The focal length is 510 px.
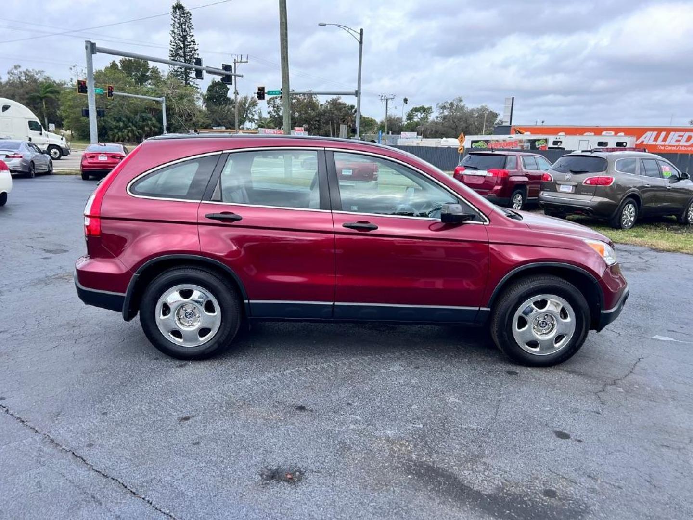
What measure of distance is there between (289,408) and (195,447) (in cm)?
69

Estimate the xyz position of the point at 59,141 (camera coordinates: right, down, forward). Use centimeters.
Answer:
(-1881, -776, 3341)

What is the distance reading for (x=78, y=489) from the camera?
2.62 meters

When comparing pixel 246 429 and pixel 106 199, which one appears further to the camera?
pixel 106 199

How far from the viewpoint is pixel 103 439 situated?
305 cm

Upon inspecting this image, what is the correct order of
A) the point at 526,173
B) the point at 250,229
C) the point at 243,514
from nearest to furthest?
the point at 243,514 < the point at 250,229 < the point at 526,173

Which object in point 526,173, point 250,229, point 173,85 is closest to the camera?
point 250,229

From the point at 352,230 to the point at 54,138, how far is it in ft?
115

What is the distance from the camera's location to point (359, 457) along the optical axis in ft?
9.72

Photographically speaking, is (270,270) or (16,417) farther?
(270,270)

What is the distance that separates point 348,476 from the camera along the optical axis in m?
2.79

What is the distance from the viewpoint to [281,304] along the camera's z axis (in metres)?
4.11

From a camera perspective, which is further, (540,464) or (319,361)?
(319,361)

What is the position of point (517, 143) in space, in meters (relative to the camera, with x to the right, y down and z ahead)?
(14.20, -9.67, 42.34)

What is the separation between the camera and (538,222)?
14.5 feet

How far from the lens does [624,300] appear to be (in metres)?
4.40

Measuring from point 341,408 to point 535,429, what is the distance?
1281mm

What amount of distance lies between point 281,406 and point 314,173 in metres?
1.81

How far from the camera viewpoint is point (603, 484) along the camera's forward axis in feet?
9.16

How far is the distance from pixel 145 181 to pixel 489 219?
279 cm

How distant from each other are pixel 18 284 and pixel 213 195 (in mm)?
3643

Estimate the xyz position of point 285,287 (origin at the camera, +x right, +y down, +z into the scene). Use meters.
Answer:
(-0.49, 0.22, 4.06)

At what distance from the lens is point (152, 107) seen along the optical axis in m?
65.6
